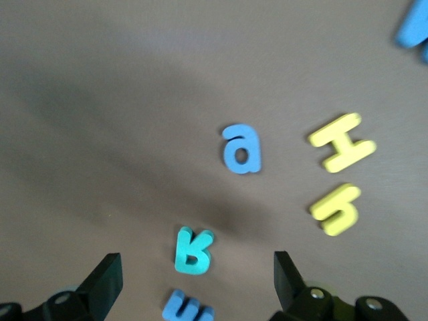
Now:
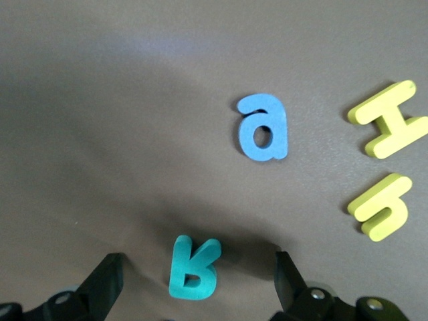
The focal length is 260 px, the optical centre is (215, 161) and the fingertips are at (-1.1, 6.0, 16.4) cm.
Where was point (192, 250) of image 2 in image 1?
[191, 237]
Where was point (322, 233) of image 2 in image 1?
[291, 228]
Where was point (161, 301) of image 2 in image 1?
[169, 275]
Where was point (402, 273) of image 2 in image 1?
[355, 262]
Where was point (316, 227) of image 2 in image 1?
[286, 223]
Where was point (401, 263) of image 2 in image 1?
[354, 253]
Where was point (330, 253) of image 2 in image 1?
[298, 243]
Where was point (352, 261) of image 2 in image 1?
[316, 251]
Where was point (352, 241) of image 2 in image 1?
[314, 235]
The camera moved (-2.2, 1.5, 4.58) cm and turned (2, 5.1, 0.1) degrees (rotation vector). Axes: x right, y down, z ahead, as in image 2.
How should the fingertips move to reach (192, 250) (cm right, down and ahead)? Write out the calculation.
Same point in image 1: (191, 237)
Lens distortion: small
Without the rotation = (191, 237) rotated by (-2, -5.1, -0.1) degrees = (167, 248)
Shift in x = 167 - 192 = -25 px
Pixels from centre = 167 - 215 = -48 px
Depth = (focal length × move right - pixels from centre × move ahead) / shift = (260 × (-2.2) - (-48) × 4.58) / (-25) = (-572 - (-219.84)) / (-25) = -352.16 / (-25) = 14.1 cm
Right of the camera = (x - centre x) × depth / focal length = (192 - 215) × 14.1 / 260 = -1.2 cm
Down from the camera = (y - centre y) × depth / focal length = (250 - 161) × 14.1 / 260 = 4.8 cm
From the fingertips = (right, down, depth) - fingertips = (-1.2, 4.8, 14.1) - (-1.1, 6.0, 16.4) = (-0.1, -1.2, -2.3) cm
Is that point where the fingertips would close? maybe
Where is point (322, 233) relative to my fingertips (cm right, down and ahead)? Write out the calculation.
Same point in image 1: (291, 228)
Lens distortion: small
Without the rotation = (291, 228) rotated by (-2, -5.1, -0.1) degrees = (267, 236)
Shift in x = 267 - 322 = -55 px
Pixels from centre = 267 - 215 = 52 px
Depth = (focal length × move right - pixels from centre × move ahead) / shift = (260 × (-2.2) - 52 × 4.58) / (-55) = (-572 - 238.16) / (-55) = -810.16 / (-55) = 14.7 cm
Right of the camera = (x - centre x) × depth / focal length = (322 - 215) × 14.7 / 260 = 6.0 cm
Down from the camera = (y - centre y) × depth / focal length = (233 - 161) × 14.7 / 260 = 4.1 cm
From the fingertips = (right, down, depth) - fingertips = (6.0, 4.1, 14.7) - (-1.1, 6.0, 16.4) = (7.1, -1.9, -1.7) cm
Is that point where the fingertips would close? no
